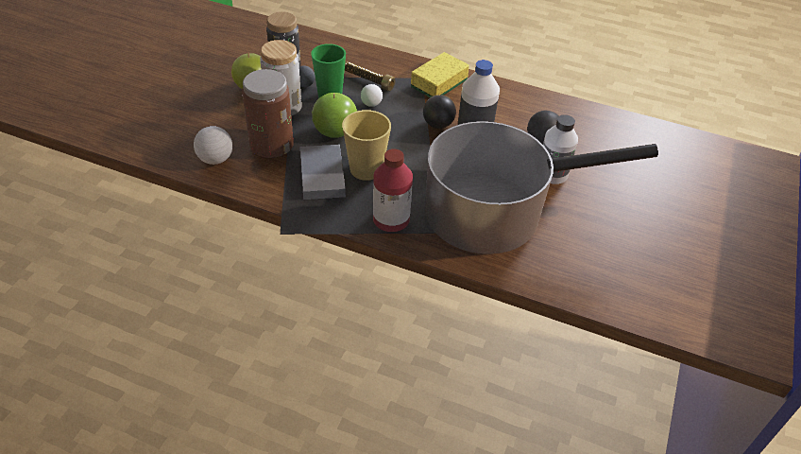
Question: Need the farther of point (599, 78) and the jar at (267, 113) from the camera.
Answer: point (599, 78)

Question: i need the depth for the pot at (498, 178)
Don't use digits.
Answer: four feet

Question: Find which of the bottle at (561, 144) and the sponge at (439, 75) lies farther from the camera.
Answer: the sponge

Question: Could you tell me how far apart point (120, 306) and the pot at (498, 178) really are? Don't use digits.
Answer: four feet

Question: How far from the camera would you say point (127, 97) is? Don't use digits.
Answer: five feet

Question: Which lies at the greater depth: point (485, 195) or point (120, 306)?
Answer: point (120, 306)

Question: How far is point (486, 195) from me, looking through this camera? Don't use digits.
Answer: four feet

